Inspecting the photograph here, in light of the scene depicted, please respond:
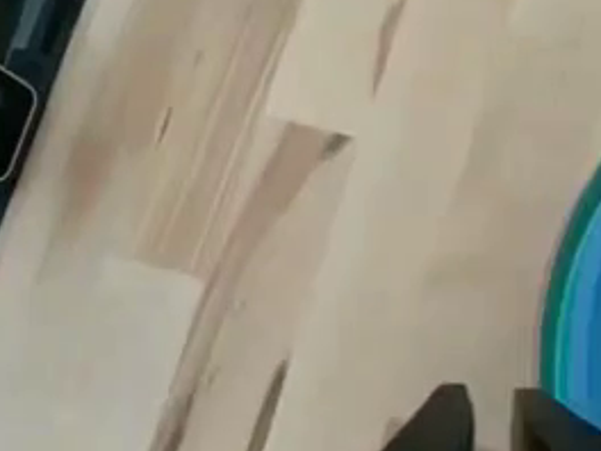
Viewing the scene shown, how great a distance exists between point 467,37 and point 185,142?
0.123 m

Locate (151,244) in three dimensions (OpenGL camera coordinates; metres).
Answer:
(-0.059, -0.009, -0.314)

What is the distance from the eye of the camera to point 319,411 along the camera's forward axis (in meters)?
0.278

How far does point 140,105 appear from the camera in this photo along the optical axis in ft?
1.085

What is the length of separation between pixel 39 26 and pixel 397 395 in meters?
0.222

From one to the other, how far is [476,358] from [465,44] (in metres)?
0.127

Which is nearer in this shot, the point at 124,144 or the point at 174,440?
the point at 174,440

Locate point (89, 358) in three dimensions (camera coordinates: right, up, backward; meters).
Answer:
(-0.083, -0.054, -0.308)

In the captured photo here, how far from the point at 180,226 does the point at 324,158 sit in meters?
0.065

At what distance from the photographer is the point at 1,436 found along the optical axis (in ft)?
1.017

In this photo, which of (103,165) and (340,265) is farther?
(103,165)

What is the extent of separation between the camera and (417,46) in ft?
1.000

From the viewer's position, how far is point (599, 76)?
28.1 cm

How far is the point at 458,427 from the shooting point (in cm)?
8.4

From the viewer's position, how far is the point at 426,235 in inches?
11.19

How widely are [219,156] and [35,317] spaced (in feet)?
0.328

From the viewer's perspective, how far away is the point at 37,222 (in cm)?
32.9

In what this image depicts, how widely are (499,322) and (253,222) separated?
10.6 centimetres

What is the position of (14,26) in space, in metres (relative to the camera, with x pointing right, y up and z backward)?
(-0.113, 0.079, -0.328)

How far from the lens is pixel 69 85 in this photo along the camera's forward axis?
34.2cm

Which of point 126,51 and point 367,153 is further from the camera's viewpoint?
point 126,51
